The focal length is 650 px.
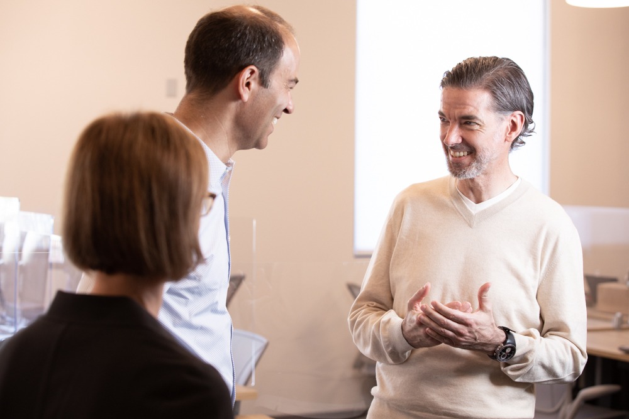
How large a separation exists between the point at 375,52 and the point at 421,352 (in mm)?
3622

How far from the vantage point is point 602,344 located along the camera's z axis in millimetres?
3816

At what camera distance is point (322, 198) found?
4.80m

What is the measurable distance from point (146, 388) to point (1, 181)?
3839 millimetres

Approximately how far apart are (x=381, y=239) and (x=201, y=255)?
113 centimetres

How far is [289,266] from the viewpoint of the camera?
3.24 metres

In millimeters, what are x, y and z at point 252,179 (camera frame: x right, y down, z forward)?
(-439, -209, 4609)

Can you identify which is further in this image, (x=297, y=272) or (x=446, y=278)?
(x=297, y=272)

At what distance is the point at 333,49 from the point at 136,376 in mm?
4350

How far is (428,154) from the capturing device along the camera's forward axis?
204 inches

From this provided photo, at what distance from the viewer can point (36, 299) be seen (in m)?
2.67

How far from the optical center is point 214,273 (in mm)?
1238

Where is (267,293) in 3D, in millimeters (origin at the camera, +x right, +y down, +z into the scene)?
(-230, 411, 3195)

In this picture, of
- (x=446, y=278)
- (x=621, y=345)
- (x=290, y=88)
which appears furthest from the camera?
(x=621, y=345)

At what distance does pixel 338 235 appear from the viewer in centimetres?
484

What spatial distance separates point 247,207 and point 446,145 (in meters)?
2.88

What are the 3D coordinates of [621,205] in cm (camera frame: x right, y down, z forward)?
(262, -3, 555)

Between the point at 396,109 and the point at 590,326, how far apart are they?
6.91 feet

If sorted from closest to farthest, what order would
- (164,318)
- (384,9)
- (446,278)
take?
(164,318) → (446,278) → (384,9)

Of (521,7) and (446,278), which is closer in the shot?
(446,278)

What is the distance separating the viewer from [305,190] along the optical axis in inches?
187

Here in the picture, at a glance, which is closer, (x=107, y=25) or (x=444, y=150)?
(x=444, y=150)

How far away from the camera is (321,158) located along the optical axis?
4.80 metres
